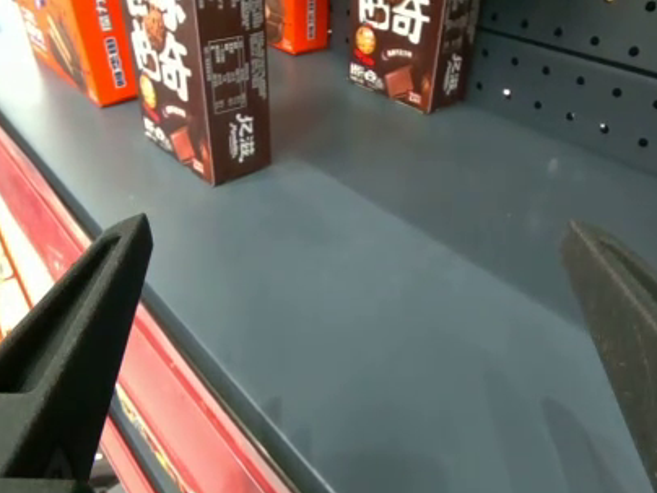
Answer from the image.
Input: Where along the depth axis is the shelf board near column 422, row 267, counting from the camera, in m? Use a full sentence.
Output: The estimated depth of the shelf board near column 422, row 267 from the camera is 0.285 m.
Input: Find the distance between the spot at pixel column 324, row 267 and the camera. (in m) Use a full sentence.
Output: Along the camera's viewing axis, the spot at pixel column 324, row 267 is 0.288 m out.
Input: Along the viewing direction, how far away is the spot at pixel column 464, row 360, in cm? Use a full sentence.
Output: From the lens, the spot at pixel column 464, row 360 is about 23.6 cm away.
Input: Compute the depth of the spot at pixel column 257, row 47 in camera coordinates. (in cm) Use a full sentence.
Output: The camera sees the spot at pixel column 257, row 47 at a depth of 33.9 cm.
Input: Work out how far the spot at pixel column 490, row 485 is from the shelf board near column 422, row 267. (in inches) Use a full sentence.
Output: The distance separating the spot at pixel column 490, row 485 and the shelf board near column 422, row 267 is roughly 4.7 in.
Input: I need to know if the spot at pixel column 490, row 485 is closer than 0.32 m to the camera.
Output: yes
